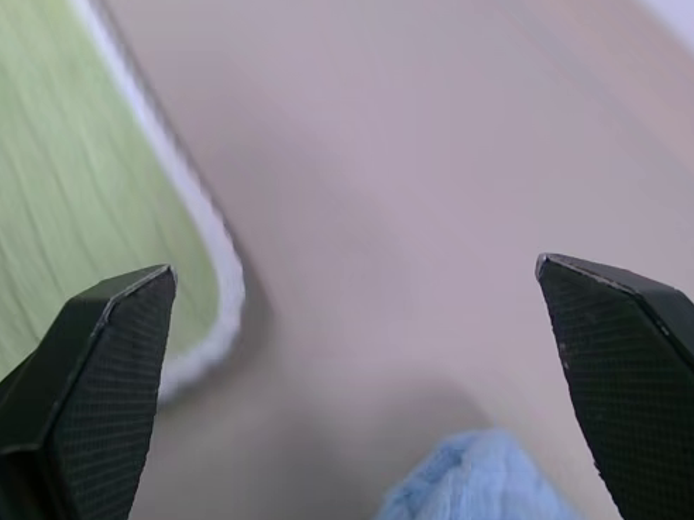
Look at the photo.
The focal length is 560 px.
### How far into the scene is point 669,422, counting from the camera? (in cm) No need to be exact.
about 7cm

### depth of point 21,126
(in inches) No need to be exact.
about 8in

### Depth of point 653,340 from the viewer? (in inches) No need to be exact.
about 3in

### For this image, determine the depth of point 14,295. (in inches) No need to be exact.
about 6in

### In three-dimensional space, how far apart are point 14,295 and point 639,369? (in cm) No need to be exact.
about 16cm

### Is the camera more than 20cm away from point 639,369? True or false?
false

